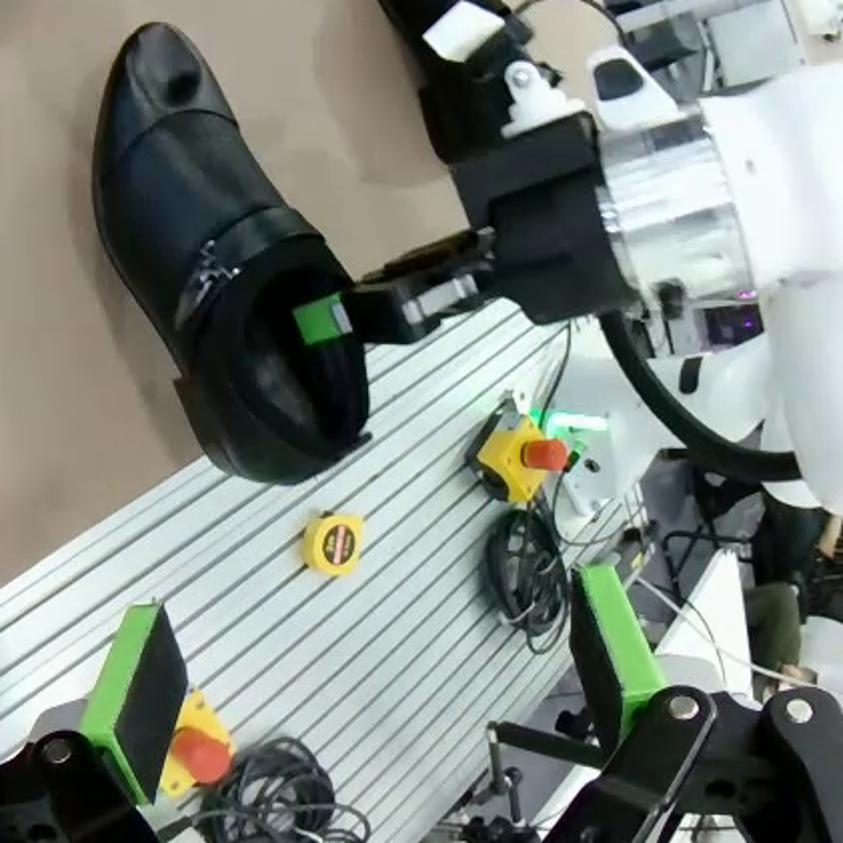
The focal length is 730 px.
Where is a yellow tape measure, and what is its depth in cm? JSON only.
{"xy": [335, 539], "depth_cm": 69.0}
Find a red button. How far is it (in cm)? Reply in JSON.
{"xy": [531, 453], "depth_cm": 80.2}
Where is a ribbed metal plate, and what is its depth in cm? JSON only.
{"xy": [381, 487], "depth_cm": 75.5}
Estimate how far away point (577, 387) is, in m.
0.913
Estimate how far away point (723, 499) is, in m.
2.910
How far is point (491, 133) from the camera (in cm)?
56.6
